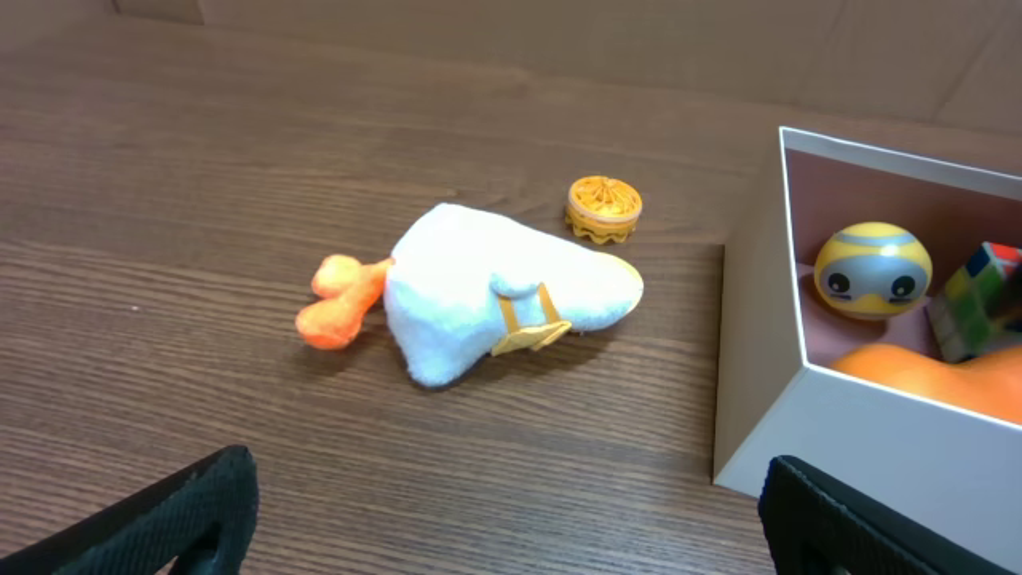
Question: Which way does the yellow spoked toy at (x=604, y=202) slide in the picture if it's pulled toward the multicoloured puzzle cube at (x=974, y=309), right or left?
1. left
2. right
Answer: 2. right

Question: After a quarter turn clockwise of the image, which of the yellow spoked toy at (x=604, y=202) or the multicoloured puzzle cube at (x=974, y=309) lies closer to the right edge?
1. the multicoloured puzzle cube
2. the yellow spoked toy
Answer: 2. the yellow spoked toy

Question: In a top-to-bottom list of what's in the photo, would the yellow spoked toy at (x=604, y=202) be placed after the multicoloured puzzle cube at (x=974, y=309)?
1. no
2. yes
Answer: 1. no

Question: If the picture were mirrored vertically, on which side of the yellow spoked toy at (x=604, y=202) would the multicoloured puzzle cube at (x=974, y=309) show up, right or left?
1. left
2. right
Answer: 2. right

